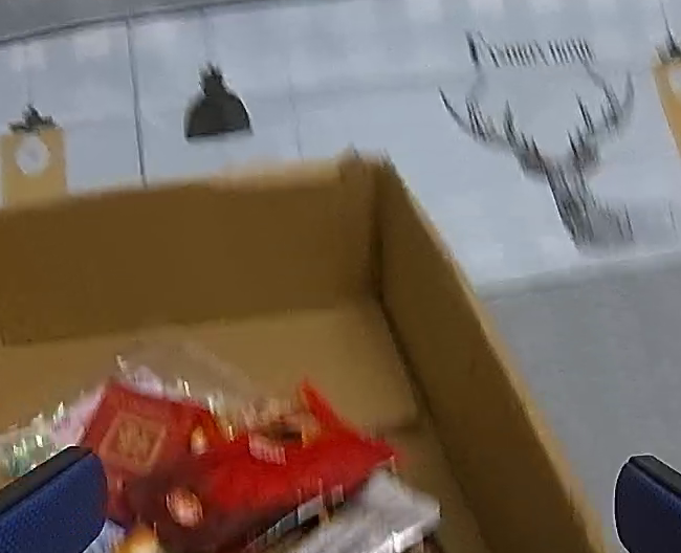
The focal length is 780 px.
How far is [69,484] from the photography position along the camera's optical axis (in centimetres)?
11.9

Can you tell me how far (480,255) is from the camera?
61.8cm

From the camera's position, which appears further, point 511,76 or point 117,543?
point 511,76

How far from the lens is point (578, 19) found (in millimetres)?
700

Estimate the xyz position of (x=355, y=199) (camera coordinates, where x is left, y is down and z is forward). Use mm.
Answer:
(-9, -48, 482)

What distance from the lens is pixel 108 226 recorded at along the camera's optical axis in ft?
1.538

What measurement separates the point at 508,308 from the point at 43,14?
0.481m

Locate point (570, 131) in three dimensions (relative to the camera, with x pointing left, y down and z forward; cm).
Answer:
(-21.0, -13.3, 68.6)

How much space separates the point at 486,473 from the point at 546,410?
0.491 feet

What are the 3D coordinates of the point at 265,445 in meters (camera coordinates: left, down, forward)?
(0.036, 0.082, 0.370)

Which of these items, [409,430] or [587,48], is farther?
[587,48]

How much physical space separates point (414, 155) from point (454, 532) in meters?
0.402

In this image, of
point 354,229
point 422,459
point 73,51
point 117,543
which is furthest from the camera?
point 73,51

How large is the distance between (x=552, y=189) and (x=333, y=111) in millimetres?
204

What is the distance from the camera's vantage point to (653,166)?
26.73 inches

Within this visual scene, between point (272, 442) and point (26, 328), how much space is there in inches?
8.77

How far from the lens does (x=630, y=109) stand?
69.3cm

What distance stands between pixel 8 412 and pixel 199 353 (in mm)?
125

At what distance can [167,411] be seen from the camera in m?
0.403

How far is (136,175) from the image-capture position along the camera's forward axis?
0.649m

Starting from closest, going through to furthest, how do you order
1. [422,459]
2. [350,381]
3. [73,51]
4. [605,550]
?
1. [605,550]
2. [422,459]
3. [350,381]
4. [73,51]

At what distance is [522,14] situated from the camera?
69.4cm

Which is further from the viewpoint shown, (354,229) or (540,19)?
(540,19)
